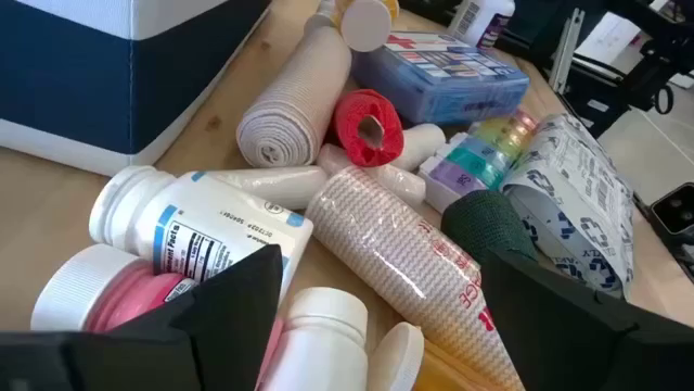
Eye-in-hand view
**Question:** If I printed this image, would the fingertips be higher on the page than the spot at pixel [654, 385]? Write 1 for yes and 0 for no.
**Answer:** 1

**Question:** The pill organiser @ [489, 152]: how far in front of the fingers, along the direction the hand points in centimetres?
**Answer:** 20.8

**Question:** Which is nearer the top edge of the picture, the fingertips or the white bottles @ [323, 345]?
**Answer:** the fingertips

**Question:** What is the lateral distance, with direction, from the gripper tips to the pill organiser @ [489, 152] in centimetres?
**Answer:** 11.2 to the right

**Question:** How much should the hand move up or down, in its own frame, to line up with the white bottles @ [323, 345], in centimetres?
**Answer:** 4.5 down

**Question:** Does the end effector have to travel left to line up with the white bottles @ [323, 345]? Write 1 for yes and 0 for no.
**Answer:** 1

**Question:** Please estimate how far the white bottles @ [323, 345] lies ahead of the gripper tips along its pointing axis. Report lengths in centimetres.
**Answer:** 1.2

